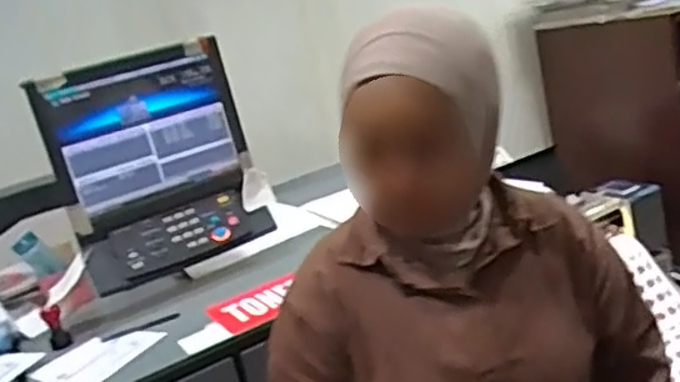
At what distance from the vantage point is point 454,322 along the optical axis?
782mm

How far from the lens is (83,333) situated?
4.142 ft

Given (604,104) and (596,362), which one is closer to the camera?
(596,362)

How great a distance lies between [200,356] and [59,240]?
43.2cm

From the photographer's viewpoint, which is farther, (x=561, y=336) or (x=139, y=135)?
(x=139, y=135)

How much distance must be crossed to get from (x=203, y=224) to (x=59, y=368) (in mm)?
355

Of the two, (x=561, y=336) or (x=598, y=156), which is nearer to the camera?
(x=561, y=336)

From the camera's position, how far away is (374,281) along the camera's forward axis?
31.63 inches

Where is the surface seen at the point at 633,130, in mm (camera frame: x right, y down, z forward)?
(976, -202, 2395)

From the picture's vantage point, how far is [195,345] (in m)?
1.132

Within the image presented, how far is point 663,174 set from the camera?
7.702 ft

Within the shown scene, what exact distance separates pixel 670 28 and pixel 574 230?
1.690m

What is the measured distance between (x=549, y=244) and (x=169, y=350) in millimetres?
627

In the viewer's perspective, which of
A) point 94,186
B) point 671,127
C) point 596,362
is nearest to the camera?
point 596,362

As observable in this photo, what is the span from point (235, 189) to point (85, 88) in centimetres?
32.4

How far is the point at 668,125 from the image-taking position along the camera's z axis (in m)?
2.313

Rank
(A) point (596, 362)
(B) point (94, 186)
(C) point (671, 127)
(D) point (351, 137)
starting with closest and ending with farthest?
(D) point (351, 137), (A) point (596, 362), (B) point (94, 186), (C) point (671, 127)

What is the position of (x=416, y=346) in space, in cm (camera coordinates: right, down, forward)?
(8.3, 16.9, 78.1)

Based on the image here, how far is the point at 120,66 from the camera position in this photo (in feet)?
4.241

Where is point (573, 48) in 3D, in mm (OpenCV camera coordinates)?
(798, -490, 2463)

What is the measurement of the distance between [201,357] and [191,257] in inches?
11.41

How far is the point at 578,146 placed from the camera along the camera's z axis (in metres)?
2.525

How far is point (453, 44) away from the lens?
0.709 meters
